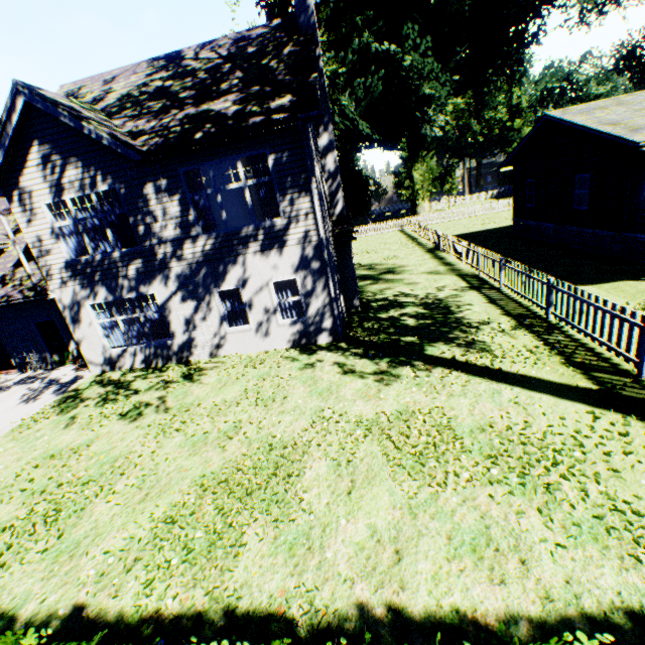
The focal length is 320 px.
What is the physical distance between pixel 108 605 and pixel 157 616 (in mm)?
914

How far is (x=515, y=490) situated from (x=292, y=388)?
5.56 meters

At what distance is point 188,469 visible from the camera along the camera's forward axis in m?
6.69

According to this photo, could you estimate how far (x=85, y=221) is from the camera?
435 inches

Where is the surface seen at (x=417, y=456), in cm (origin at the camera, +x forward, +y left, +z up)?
(587, -173, -243)

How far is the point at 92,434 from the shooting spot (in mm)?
8648

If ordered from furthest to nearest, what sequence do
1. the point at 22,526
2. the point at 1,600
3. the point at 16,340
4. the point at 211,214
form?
the point at 16,340
the point at 211,214
the point at 22,526
the point at 1,600

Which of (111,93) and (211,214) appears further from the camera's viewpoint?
(111,93)

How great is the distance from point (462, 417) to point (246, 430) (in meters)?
4.76

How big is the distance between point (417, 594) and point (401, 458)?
214 cm

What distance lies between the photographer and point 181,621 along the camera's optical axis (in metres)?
4.09

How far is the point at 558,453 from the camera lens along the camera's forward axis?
17.4 feet

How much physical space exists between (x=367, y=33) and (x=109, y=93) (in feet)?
84.5

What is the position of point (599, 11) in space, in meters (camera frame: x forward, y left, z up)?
(31.42, -26.95, 30.29)

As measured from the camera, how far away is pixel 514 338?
363 inches

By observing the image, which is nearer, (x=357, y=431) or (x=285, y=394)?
(x=357, y=431)

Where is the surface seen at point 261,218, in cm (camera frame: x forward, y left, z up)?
(1986, 375, 642)

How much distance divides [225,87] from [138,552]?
12532 millimetres

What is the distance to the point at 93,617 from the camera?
14.2ft

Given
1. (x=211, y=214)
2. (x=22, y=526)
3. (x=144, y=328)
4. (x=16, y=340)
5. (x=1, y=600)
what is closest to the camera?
(x=1, y=600)

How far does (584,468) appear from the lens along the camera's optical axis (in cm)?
502

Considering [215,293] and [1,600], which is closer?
[1,600]

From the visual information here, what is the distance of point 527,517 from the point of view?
4.48 m
